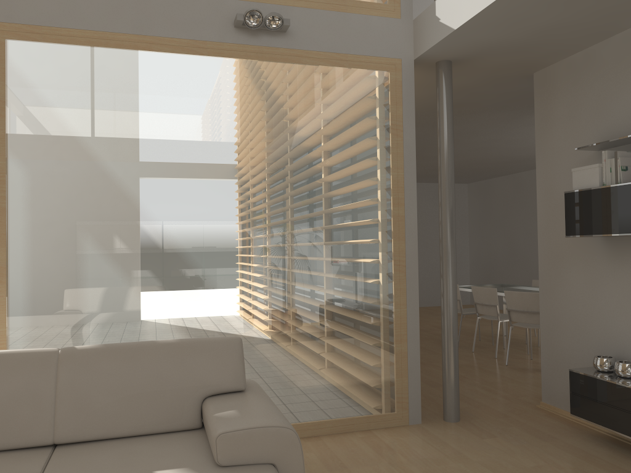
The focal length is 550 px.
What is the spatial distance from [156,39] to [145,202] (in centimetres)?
106

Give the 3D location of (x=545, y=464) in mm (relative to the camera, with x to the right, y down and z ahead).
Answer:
(1360, 1352, 3237)

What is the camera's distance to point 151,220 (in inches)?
138

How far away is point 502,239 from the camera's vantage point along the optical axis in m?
11.0

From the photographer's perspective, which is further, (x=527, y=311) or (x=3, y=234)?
(x=527, y=311)

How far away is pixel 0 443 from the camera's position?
240cm

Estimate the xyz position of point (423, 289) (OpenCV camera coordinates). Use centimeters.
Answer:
(233, 116, 1186)

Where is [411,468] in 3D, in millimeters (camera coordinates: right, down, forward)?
(562, 1365, 3206)

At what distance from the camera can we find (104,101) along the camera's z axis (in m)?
3.45

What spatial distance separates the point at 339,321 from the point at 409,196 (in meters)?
1.05

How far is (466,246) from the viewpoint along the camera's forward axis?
12.2 metres

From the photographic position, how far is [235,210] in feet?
12.1

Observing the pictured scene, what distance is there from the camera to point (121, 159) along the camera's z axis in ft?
11.4

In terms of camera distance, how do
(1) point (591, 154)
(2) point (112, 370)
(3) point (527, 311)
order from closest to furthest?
(2) point (112, 370) → (1) point (591, 154) → (3) point (527, 311)

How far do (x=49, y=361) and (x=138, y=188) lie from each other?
1.29m

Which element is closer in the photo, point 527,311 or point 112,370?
point 112,370

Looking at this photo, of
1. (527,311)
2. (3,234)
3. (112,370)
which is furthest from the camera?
(527,311)

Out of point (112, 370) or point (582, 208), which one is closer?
point (112, 370)

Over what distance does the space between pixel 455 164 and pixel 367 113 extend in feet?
18.9

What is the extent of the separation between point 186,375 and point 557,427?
2.72 metres

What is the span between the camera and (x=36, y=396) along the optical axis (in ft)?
8.19

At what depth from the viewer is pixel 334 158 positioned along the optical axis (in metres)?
3.89

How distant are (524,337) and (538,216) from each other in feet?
12.7
